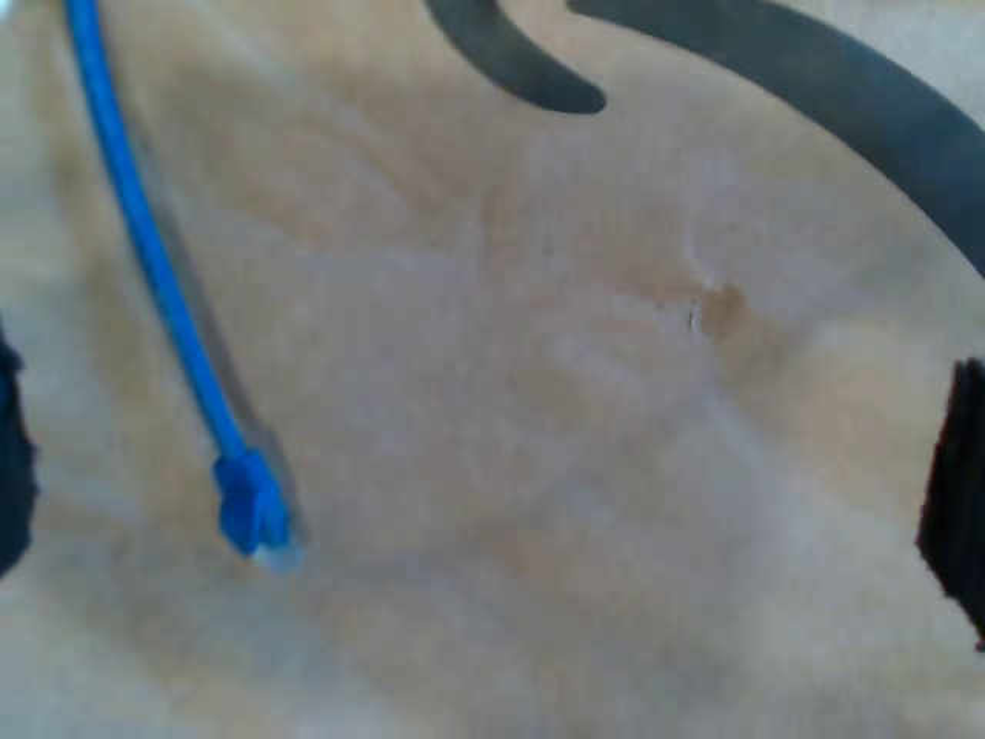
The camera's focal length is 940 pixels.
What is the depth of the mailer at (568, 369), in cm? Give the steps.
Physical size ≈ 24.3 cm
Edges: (25, 369), (950, 369)
Size in pixels = 950 - 25 = 925 px
Depth = focal length × physical size / size in pixels = 940 × 24.3 / 925 = 24.7 cm
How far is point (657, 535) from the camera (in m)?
0.268
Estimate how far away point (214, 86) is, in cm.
22.4
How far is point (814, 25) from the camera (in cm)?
22.4
